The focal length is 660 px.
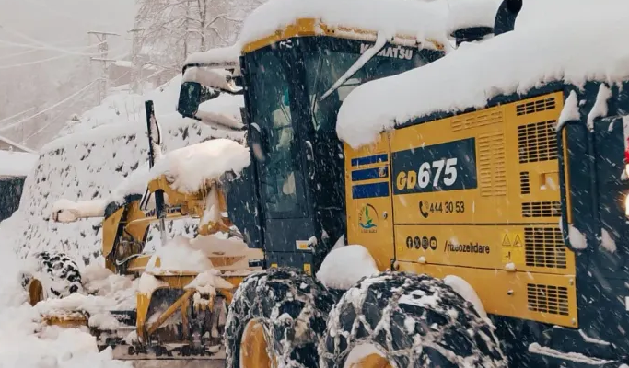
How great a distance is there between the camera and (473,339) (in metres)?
3.18

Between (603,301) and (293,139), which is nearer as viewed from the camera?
(603,301)

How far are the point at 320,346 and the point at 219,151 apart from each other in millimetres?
3135

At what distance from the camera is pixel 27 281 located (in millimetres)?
9285

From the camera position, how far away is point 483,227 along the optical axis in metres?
3.58

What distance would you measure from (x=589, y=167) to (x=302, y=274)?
246 centimetres

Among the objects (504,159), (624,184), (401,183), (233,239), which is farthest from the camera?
(233,239)

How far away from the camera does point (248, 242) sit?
6.01 metres

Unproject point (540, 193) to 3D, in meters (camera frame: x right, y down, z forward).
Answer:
(1.09, 0.05, 3.24)

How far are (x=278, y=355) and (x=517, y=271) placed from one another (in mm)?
1777

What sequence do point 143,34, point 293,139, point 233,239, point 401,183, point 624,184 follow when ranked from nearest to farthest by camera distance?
point 624,184 → point 401,183 → point 293,139 → point 233,239 → point 143,34

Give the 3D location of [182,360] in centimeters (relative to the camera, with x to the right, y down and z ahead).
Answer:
(-152, 203, 749)

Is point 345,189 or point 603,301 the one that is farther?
point 345,189

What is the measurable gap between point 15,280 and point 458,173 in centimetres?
1239

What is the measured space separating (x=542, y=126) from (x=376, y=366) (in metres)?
1.62

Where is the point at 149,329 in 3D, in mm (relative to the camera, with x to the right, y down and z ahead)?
(-1775, 1572, 6981)

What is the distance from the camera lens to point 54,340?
7201 mm

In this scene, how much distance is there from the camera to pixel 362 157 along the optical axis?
4626 mm

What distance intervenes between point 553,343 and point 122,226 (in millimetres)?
6512

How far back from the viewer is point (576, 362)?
9.96 feet

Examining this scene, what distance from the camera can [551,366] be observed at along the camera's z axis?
3.33m

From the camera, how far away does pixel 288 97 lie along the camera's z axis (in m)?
5.03
